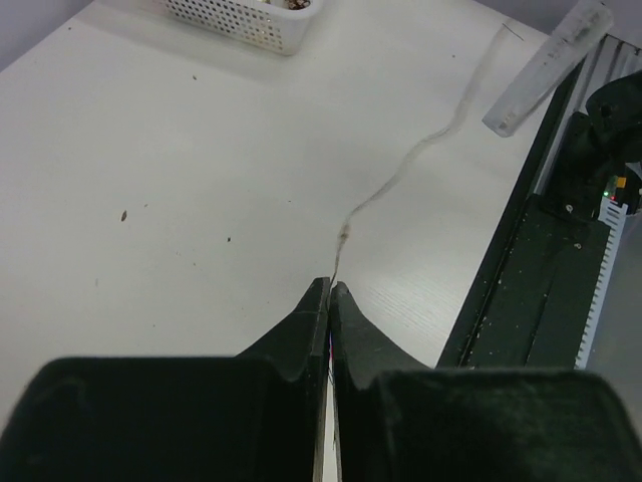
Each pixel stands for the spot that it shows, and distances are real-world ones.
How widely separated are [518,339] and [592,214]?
0.217 metres

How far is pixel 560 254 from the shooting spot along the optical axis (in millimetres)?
509

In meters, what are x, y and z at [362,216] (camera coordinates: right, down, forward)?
(0.047, -0.033, 0.510)

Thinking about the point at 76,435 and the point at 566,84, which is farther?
the point at 566,84

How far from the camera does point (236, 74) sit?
0.581 meters

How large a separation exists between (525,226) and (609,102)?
0.562ft

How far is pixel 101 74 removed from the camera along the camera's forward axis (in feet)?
1.833

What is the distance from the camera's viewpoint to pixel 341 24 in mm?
641

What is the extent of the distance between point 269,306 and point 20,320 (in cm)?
27.0

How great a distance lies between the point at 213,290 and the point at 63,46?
444 millimetres

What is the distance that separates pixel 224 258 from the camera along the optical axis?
1.545 ft

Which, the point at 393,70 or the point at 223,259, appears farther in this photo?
the point at 393,70

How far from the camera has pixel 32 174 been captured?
48.9cm

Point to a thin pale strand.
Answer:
[400,171]

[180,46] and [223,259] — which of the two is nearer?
[223,259]

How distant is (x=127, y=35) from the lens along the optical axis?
1.937 ft

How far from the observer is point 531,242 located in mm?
515

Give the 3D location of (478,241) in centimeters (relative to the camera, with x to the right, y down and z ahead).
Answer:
(20.0, 0.0, 51.2)
